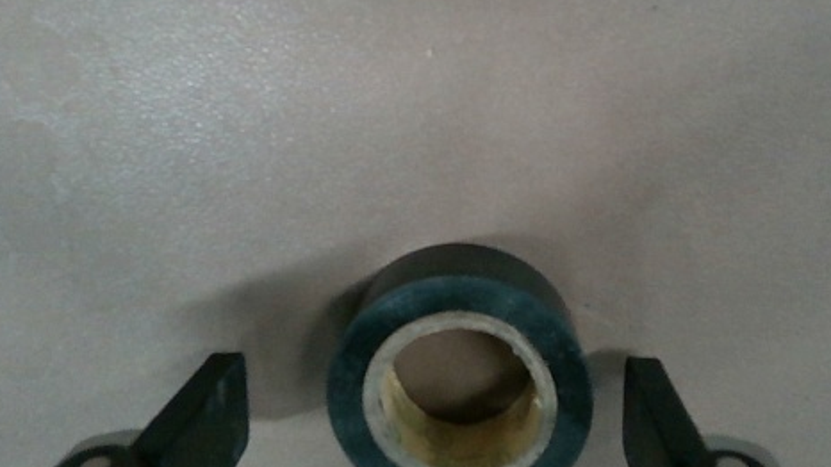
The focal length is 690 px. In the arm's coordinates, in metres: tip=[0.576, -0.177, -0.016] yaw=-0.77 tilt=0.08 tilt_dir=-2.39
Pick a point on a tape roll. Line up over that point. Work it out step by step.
Tape roll: pixel (491, 466)
Going straight down, the gripper lands at: (434, 406)
Offset right in the picture: about 0.013 m
Offset up in the picture: about 0.003 m
Picture right, in the arm's axes = (cos(yaw), sin(yaw)) = (cos(-0.77), sin(-0.77)) = (0.718, -0.696)
Picture up, in the arm's axes = (-sin(yaw), cos(yaw)) = (0.696, 0.718)
Move = offset right * picture right + offset up * picture up = 0.013 * (0.718, -0.696) + 0.003 * (0.696, 0.718) = (0.011, -0.007) m
Goal = tip + move = (0.576, -0.177) + (0.011, -0.007) = (0.587, -0.184) m
Length of the move = sqrt(0.011^2 + (-0.007)^2) = 0.013 m
Already lined up (within 0.02 m)? 0.013 < 0.02, so yes
